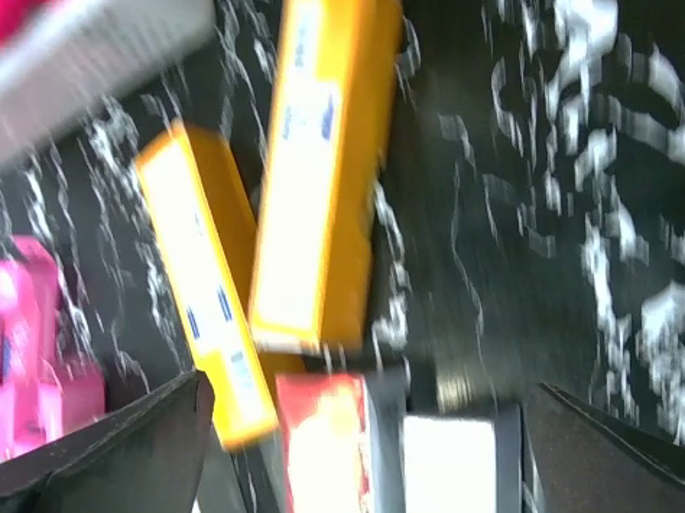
Is the box seen at column 188, row 177 sitting left or right of the fingertips? Answer in a sentence. Pretty sure it's left.
How far back from the lens is the box seen at column 188, row 177? Tell me briefly. 33.1 cm.
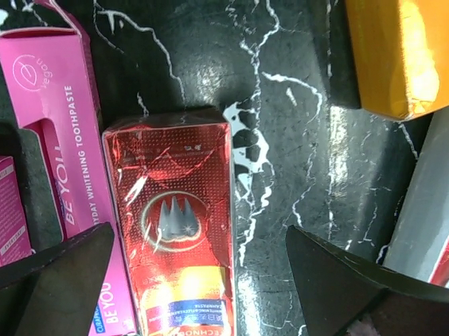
Is the bright pink cardboard toothpaste box seen at column 45, row 61 sitting left or right of the fingertips? Answer in a sentence. Pretty sure it's left.
How far back from the lens is the bright pink cardboard toothpaste box seen at column 45, row 61? Tell me briefly. 12.6 cm.
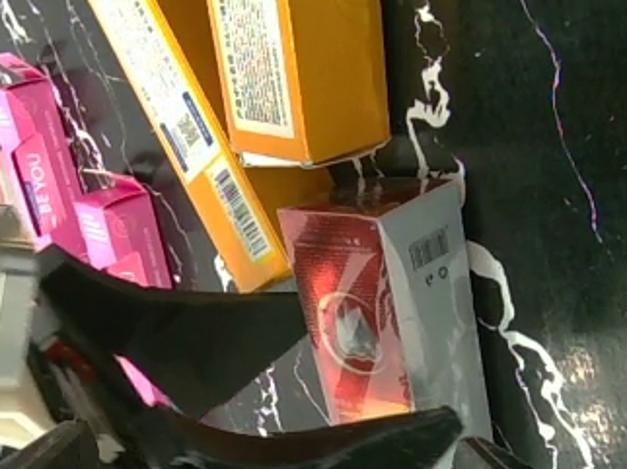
Is the bright pink cardboard toothpaste box seen at column 117, row 218 sitting left or right of the fingertips? Answer in a sentence. Pretty sure it's left.
How far back from the lens is the bright pink cardboard toothpaste box seen at column 117, row 218? Tell me briefly. 44.7 cm.
